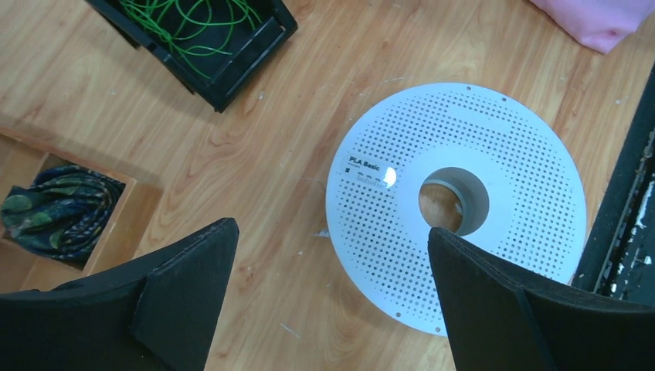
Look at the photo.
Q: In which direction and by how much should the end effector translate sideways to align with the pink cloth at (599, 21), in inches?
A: 10.3 inches right
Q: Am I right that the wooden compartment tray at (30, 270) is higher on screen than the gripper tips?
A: no
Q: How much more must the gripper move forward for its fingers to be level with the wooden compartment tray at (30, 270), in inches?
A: approximately 2.2 inches
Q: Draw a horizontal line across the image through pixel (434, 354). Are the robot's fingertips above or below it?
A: above
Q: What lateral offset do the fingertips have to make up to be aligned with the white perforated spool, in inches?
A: 3.6 inches right
